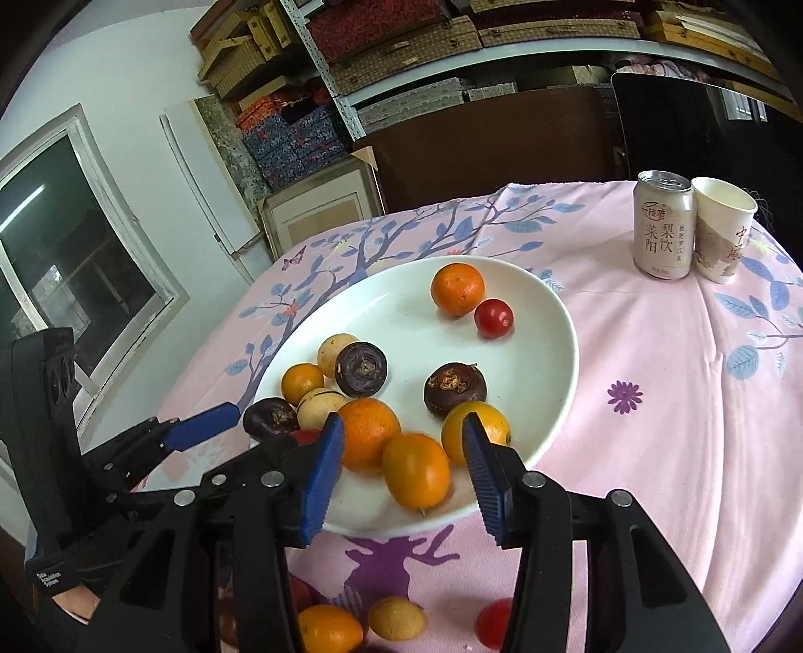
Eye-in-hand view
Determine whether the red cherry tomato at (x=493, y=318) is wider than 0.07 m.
no
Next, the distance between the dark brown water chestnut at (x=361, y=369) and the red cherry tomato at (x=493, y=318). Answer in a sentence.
The distance is about 0.103 m.
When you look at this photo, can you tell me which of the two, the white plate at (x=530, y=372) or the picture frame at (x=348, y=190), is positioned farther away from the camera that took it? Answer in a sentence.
The farther one is the picture frame.
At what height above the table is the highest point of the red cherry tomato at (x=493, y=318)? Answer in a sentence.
Its top is 0.030 m up.
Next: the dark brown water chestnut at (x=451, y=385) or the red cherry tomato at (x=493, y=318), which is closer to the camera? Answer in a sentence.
The dark brown water chestnut is closer.
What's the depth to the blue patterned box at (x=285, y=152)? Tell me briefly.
1.160 m or so.
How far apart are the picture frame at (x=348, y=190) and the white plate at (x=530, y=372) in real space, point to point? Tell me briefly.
Estimated: 1.091 m.
